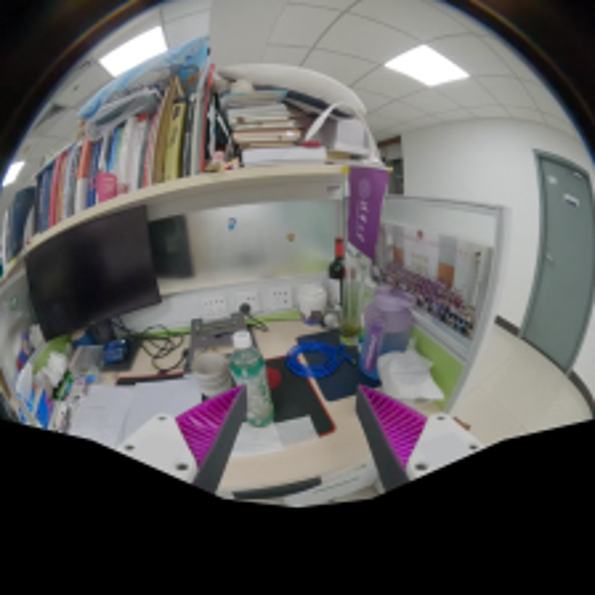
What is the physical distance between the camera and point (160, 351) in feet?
2.165

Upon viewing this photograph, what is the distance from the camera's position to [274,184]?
64.6cm

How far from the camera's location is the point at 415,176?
272.1 cm

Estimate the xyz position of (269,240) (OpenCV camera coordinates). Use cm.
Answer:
(-9.6, -18.9, 76.0)

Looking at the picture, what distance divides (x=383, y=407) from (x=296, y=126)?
60.0 centimetres

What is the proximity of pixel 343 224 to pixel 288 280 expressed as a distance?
0.276 m

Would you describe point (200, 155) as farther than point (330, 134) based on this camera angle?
No

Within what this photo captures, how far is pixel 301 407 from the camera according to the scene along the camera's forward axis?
0.474 metres

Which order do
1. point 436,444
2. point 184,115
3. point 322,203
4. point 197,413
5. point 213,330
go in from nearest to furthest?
point 436,444, point 197,413, point 184,115, point 213,330, point 322,203

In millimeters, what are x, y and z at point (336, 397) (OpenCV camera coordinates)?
(87, 230, 495)

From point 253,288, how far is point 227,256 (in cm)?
14.1

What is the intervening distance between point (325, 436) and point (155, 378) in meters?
0.485

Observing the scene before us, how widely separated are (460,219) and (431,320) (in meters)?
0.222

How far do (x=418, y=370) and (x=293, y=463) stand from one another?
0.301 metres

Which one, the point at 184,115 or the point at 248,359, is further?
the point at 184,115

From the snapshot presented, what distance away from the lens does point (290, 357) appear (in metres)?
0.638

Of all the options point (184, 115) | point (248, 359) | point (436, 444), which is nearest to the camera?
point (436, 444)

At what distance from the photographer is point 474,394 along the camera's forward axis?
49.5 centimetres

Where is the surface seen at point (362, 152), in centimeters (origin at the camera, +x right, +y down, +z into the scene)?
(17.1, -38.2, 51.3)

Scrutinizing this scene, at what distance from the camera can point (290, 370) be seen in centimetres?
59.3

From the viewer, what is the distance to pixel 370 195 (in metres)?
0.434

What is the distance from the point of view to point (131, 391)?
1.563 ft

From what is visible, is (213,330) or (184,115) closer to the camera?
(184,115)
